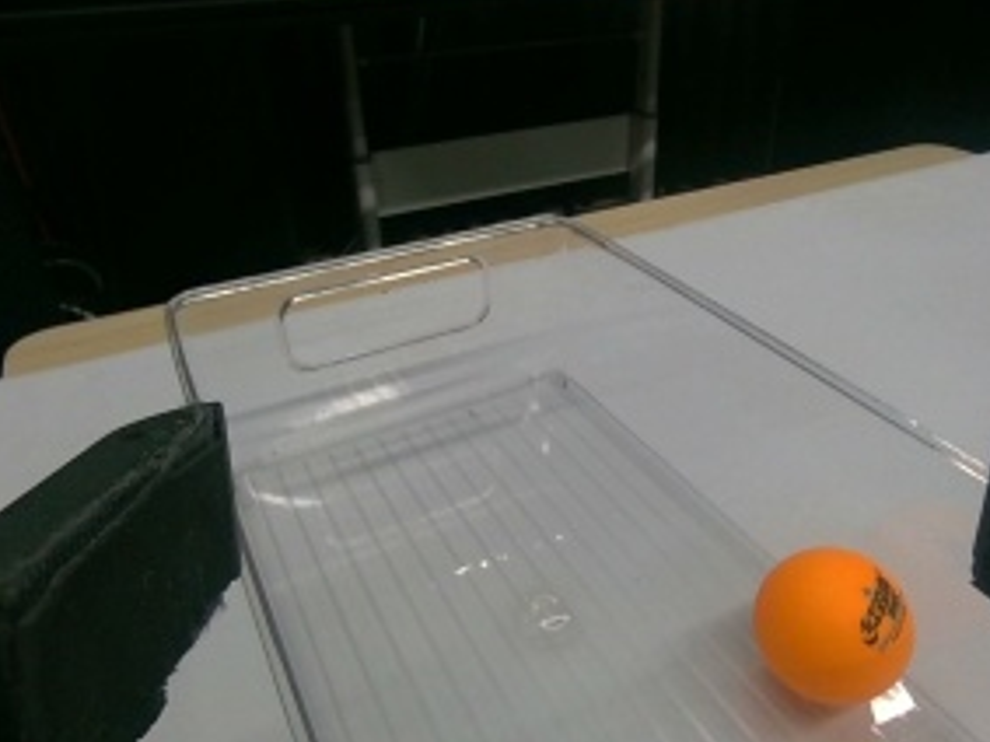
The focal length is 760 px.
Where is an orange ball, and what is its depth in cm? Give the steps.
Position in the image: (837, 624)
Edges: (753, 635), (914, 635)
Span in the image = 914 - 753 = 161 px
True span ≈ 3.9 cm
Distance from the camera = focal length * true span / span in the image = 760 * 3.9 / 161 = 18.4 cm
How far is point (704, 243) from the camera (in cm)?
48.7
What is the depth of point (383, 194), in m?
1.820
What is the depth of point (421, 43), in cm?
175.8
